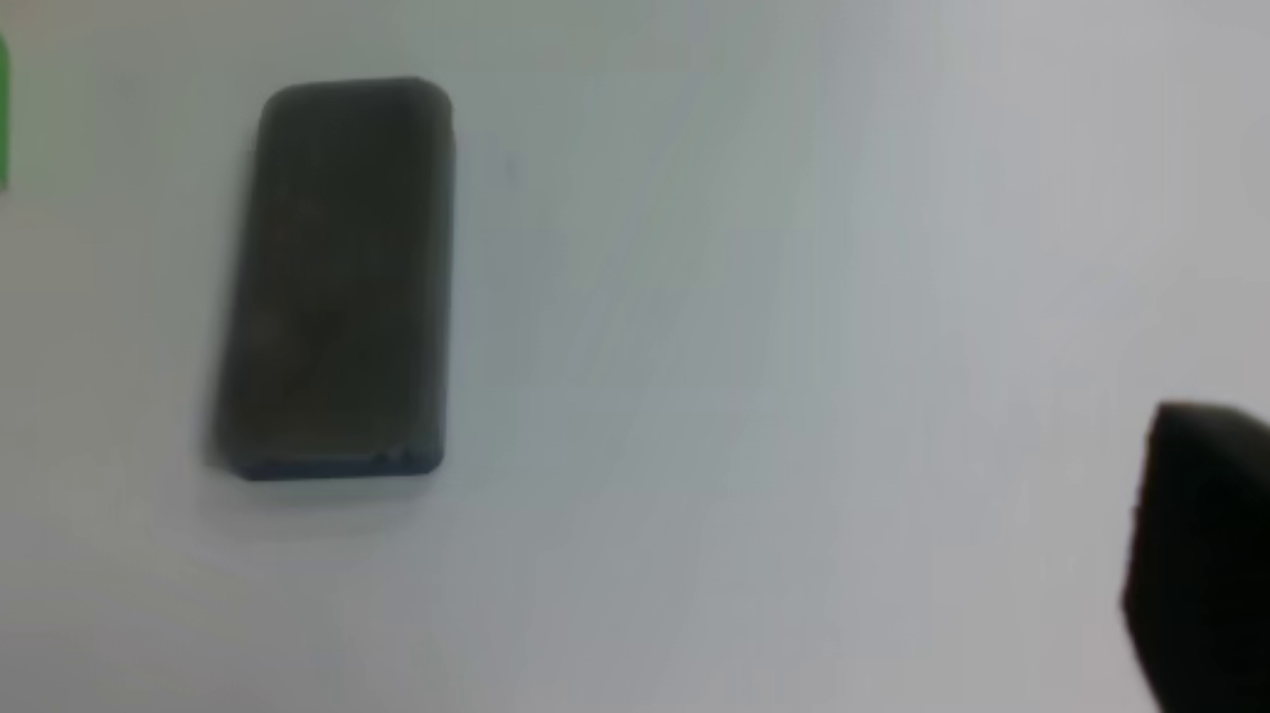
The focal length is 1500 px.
Question: The eraser seen at 339,277 less wide than 0.03 m?
1) No
2) Yes
Answer: 1)

Question: Looking at this photo, what's the depth of the eraser seen at 339,277?
1) 0.344 m
2) 0.093 m
3) 0.048 m
4) 0.179 m
Answer: 1)

